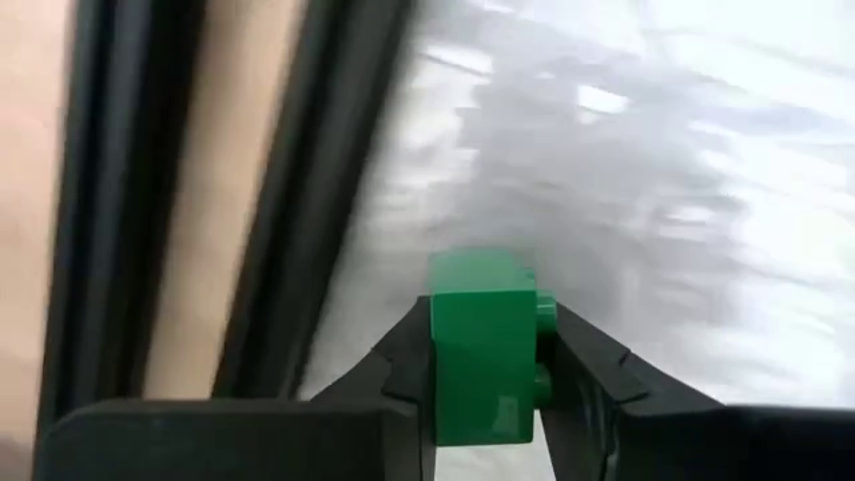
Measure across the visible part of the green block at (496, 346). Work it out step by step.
Physical span ≈ 1.9 cm
Edges: (433, 347), (536, 346)
Span in the image = √((536 - 433)² + (347 - 346)²) = 103 px
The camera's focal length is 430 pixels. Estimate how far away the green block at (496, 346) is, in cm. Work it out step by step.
Depth = focal length · physical span / span in the image = 430 · 1.9 / 103 = 7.9 cm
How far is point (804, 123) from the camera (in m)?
0.102
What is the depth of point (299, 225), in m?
0.114
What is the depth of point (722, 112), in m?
0.104
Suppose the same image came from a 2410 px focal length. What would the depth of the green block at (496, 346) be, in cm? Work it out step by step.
Depth = focal length · physical span / span in the image = 2410 · 1.9 / 103 = 44.5 cm
